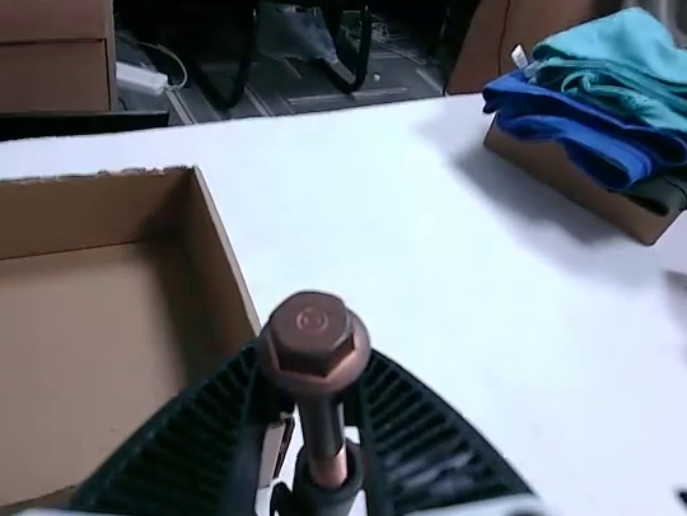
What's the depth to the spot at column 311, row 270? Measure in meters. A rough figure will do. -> 0.31 m.
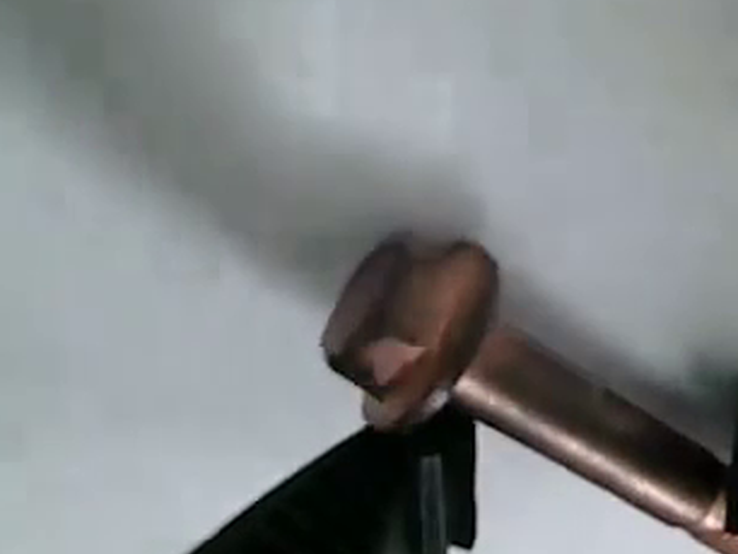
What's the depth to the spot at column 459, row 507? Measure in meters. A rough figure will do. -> 0.12 m.
